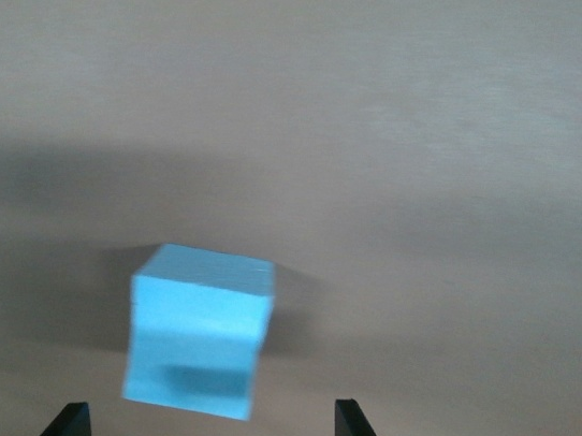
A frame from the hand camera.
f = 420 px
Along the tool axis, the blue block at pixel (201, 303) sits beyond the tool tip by 1.3 centimeters.
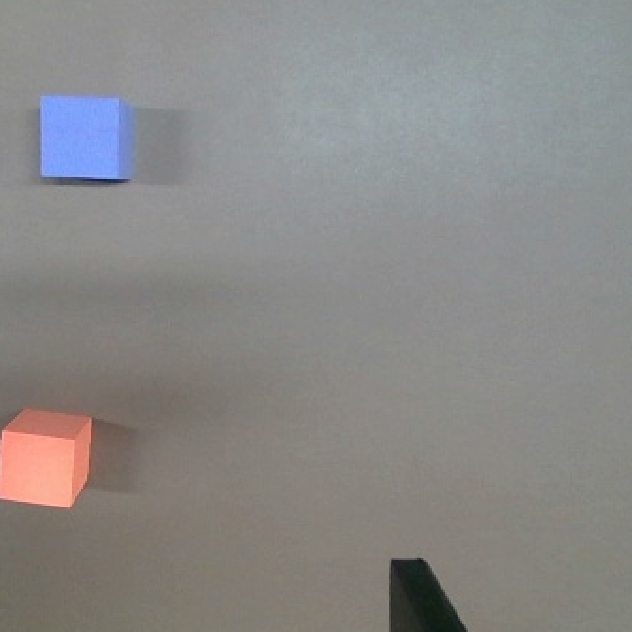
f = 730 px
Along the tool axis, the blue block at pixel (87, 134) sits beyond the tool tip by 40.1 centimeters.
